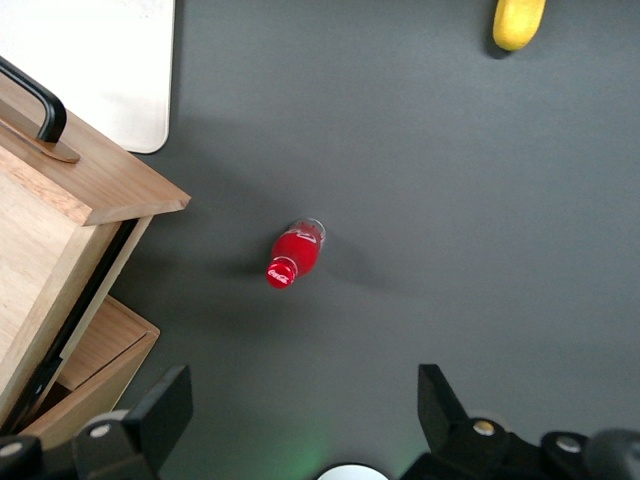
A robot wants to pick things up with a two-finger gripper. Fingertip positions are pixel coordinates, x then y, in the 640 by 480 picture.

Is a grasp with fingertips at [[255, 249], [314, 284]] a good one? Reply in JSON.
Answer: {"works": true}

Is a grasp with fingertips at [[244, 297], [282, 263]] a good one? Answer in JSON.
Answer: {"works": false, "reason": "finger_hits_object"}

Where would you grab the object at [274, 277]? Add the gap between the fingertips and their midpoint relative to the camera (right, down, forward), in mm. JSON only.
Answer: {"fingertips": [[264, 253], [306, 278]], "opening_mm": 50, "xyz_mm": [-41, 27, 401]}

